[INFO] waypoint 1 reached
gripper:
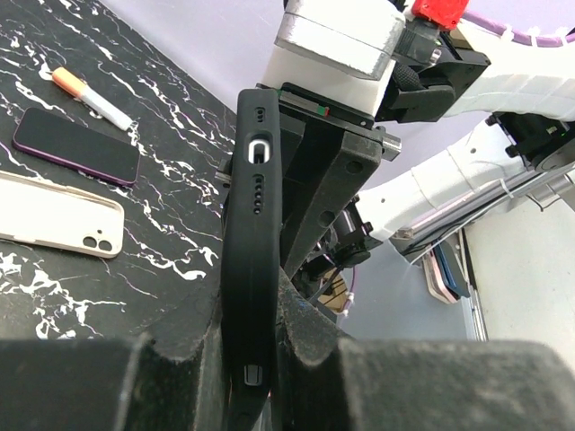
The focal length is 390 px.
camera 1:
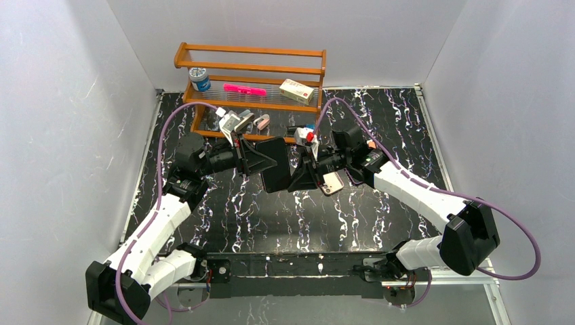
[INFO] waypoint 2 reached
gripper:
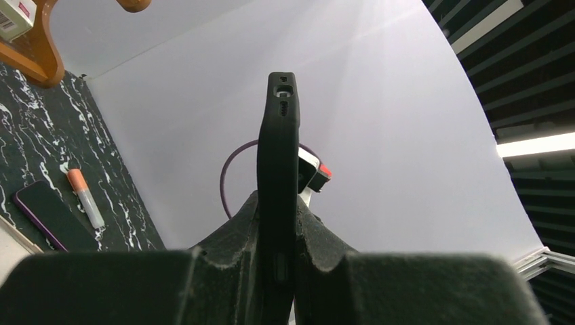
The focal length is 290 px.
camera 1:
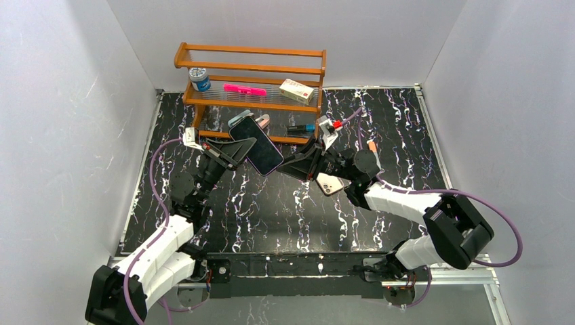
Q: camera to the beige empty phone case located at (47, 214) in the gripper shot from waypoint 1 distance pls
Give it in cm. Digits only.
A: 40.0
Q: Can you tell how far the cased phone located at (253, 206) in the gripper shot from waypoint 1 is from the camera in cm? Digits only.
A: 9.1
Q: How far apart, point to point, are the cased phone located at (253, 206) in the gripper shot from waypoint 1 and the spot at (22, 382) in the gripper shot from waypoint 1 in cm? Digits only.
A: 6.4
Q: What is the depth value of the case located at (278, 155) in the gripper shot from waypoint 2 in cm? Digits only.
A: 9.1
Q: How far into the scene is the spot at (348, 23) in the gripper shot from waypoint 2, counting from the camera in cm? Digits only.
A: 84.3
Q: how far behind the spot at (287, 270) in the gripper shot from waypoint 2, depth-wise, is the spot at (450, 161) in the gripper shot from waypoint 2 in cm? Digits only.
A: 71.8
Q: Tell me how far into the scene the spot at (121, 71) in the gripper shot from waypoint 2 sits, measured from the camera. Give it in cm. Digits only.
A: 84.0
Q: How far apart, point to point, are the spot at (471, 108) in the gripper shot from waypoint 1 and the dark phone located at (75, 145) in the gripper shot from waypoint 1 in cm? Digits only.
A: 43.7
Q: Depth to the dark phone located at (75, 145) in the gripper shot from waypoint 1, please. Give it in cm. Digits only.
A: 46.3
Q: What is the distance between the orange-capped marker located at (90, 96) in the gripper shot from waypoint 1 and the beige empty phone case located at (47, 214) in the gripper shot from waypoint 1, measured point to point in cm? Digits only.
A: 19.9
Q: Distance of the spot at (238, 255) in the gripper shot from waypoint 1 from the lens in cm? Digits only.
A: 8.6
